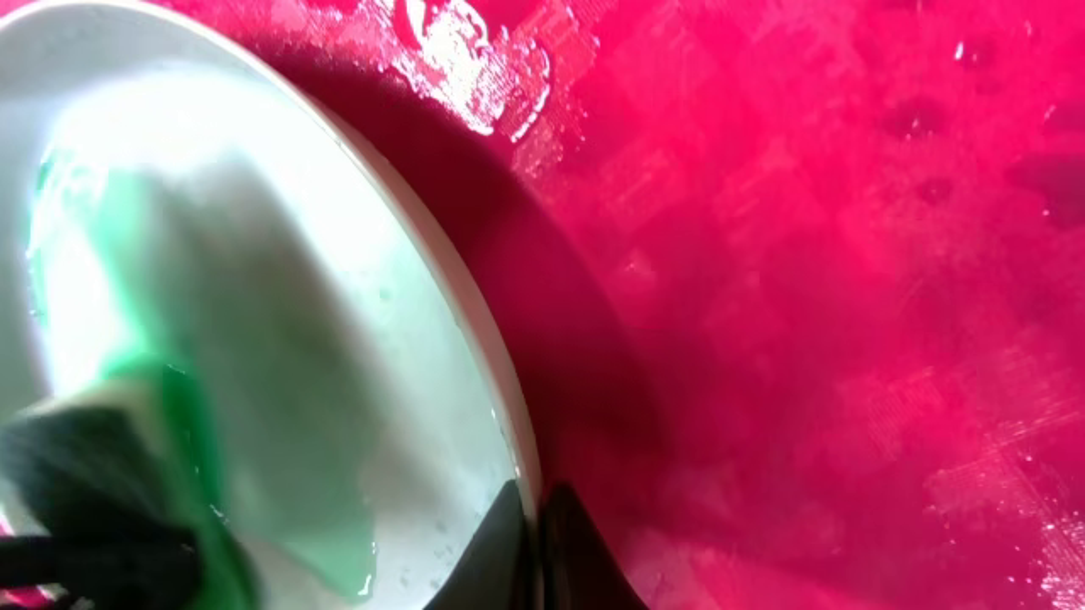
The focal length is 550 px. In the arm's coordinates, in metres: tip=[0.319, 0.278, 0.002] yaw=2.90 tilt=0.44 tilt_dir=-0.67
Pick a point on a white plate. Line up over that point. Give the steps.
White plate: at (122, 73)
Where the gripper would land: (556, 476)
Offset right in the picture ~ -0.101 m
Offset up in the picture ~ 0.077 m
Picture right, in the arm's axes = (cos(yaw), sin(yaw)) = (cos(2.90), sin(2.90)) = (-0.971, 0.239)
Picture up, in the arm's axes = (-sin(yaw), cos(yaw)) = (-0.239, -0.971)
Move = offset right * picture right + offset up * picture up = -0.101 * (-0.971, 0.239) + 0.077 * (-0.239, -0.971) = (0.080, -0.099) m
Target = tip + move = (0.319, 0.278) + (0.080, -0.099) = (0.399, 0.179) m
Distance to move = sqrt(0.080**2 + (-0.099)**2) = 0.127 m
Lined up to begin with (within 0.02 m)? 0.127 >= 0.02, so no
